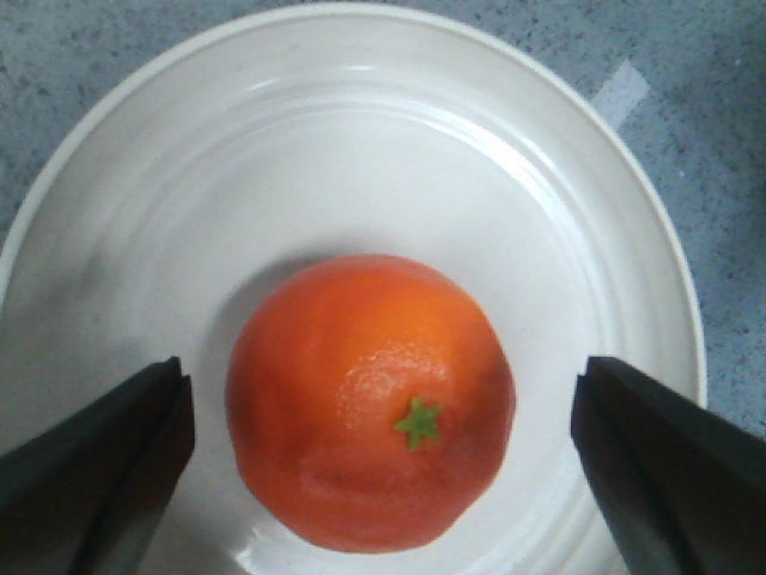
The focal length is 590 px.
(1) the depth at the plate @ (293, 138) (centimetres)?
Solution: 17.8 centimetres
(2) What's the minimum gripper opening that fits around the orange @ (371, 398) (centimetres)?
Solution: 6.6 centimetres
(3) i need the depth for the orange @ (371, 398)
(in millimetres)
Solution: 119 millimetres
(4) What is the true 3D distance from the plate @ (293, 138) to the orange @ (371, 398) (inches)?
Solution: 3.6 inches
